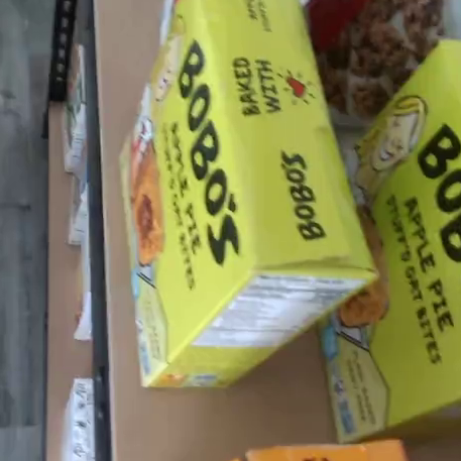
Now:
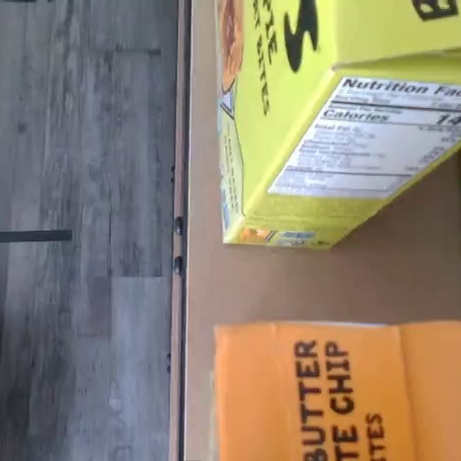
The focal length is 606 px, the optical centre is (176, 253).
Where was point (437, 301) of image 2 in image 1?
[311, 425]
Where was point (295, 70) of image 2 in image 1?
[219, 263]
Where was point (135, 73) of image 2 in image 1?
[6, 225]
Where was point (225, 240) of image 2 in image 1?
[145, 384]
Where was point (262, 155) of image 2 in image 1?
[189, 318]
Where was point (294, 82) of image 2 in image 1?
[218, 271]
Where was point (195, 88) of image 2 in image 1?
[111, 258]
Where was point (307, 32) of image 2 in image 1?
[229, 241]
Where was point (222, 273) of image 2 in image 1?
[143, 414]
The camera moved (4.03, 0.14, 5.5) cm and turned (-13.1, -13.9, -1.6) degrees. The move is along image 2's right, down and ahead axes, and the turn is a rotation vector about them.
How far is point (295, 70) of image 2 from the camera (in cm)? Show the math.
Same point in image 1: (219, 263)
Lens distortion: small
Corrected for the turn = (219, 263) rotated by (13.1, 13.9, 1.6) degrees = (378, 122)
Shift in x = 378 - 295 = 83 px
Pixels from centre = 378 - 176 = 202 px
Depth = (focal length * move right - pixels from centre * move ahead) / shift = (606 * 4.03 - 202 * 5.5) / 83 = (2442.18 - 1111) / 83 = 1331.18 / 83 = 16.0 cm
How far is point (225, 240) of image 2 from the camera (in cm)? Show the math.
Same point in image 1: (145, 384)
Lens distortion: small
Corrected for the turn = (145, 384) rotated by (13.1, 13.9, 1.6) degrees = (291, 245)
Shift in x = 291 - 225 = 66 px
Pixels from centre = 291 - 176 = 115 px
Depth = (focal length * move right - pixels from centre * move ahead) / shift = (606 * 4.03 - 115 * 5.5) / 66 = (2442.18 - 632.5) / 66 = 1809.68 / 66 = 27.4 cm
